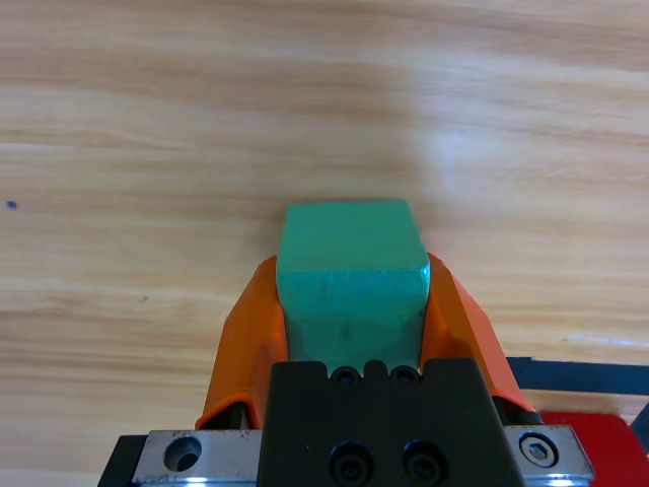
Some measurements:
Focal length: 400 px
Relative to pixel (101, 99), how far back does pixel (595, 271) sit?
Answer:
2.5 cm, approximately.
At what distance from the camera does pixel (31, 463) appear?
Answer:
Somewhere near 24.8 cm.
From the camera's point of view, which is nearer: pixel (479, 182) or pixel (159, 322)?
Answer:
Pixel (479, 182) is closer.
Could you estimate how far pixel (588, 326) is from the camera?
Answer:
It's about 16.3 cm away.
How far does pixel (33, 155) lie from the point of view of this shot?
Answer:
I'd estimate 13.4 cm.
